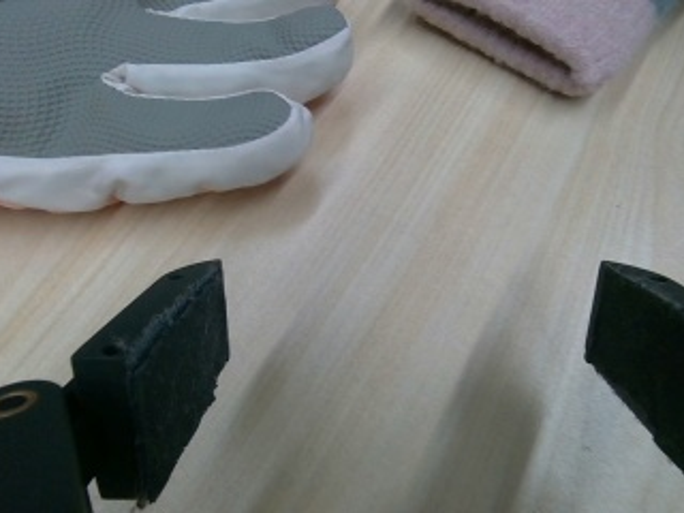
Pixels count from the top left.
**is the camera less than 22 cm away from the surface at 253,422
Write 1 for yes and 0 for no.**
1

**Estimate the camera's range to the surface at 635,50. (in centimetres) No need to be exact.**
Approx. 16 cm

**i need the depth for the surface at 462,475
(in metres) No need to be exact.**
Approx. 0.11 m

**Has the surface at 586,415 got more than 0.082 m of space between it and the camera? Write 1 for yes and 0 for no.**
1

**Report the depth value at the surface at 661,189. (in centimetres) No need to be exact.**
Approx. 14 cm

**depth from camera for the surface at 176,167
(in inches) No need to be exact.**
Approx. 5 in

